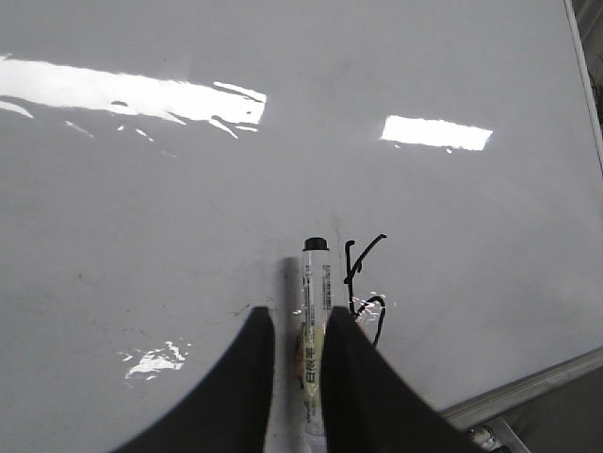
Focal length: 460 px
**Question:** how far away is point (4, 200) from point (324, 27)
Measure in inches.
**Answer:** about 9 in

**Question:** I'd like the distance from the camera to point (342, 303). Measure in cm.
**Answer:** about 31 cm

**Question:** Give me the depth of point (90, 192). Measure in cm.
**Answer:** about 23 cm

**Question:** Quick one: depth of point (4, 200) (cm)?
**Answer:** about 21 cm

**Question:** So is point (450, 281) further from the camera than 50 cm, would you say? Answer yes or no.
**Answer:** no

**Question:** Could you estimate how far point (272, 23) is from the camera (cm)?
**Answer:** about 31 cm

